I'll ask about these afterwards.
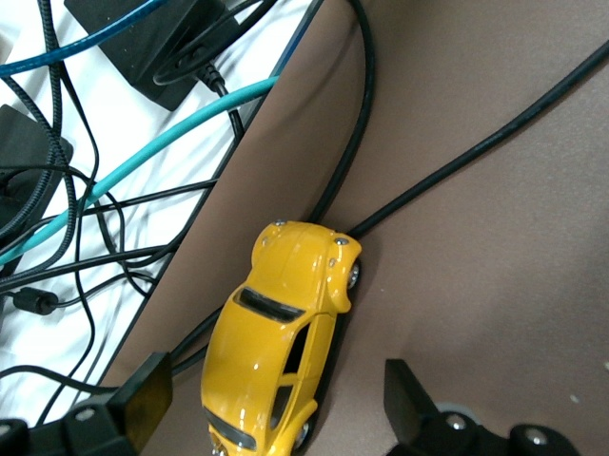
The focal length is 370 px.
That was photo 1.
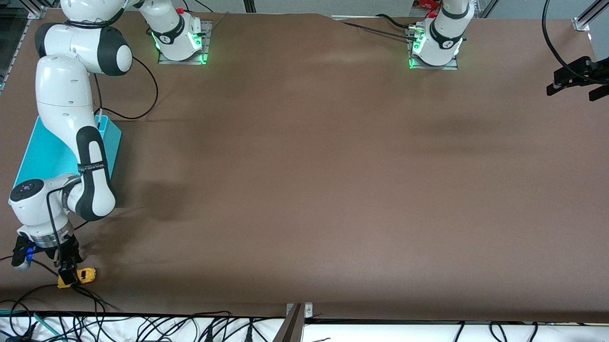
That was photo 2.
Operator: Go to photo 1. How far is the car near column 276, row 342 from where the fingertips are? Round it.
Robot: 3 centimetres
